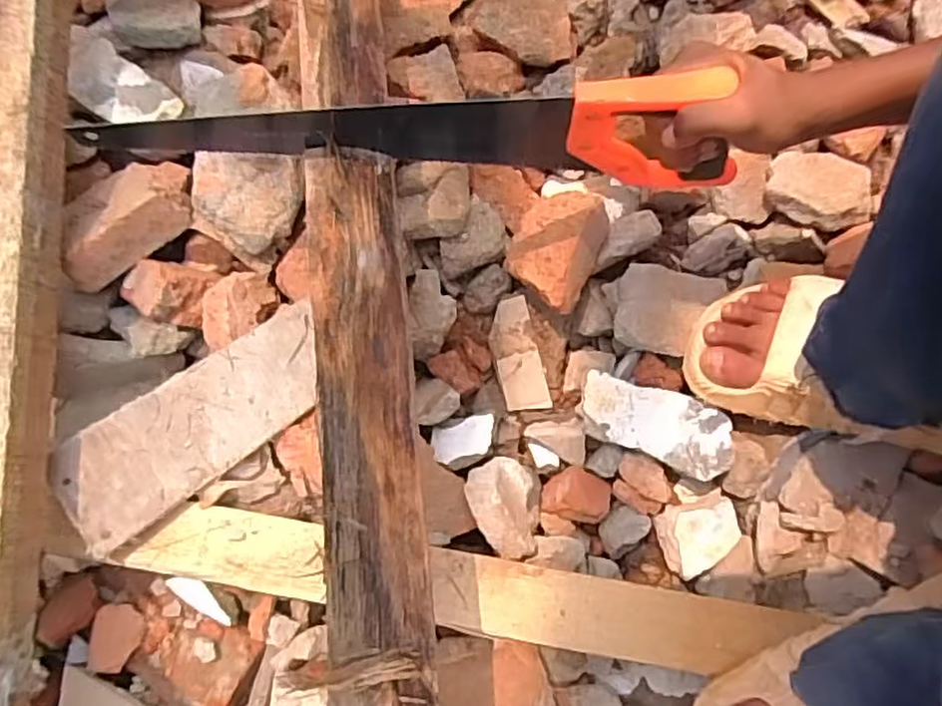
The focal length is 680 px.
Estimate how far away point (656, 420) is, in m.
0.581
